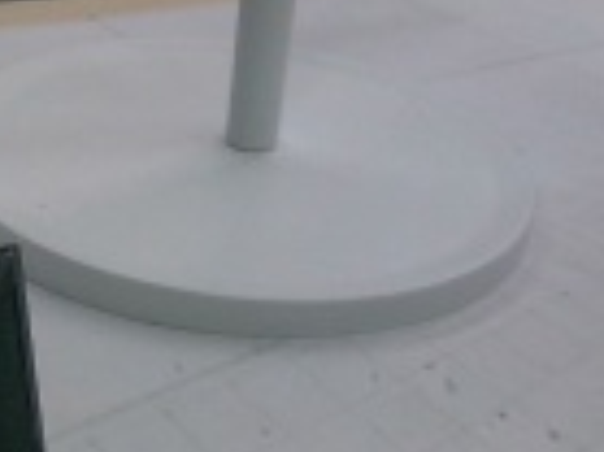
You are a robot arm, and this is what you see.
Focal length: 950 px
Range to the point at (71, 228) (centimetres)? 28.6 cm
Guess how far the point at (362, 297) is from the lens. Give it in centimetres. 27.2 cm
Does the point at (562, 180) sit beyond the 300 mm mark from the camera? Yes
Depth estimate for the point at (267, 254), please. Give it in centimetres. 28.7 cm
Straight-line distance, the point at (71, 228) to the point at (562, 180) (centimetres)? 20.7 cm
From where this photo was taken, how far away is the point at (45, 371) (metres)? 0.244 m
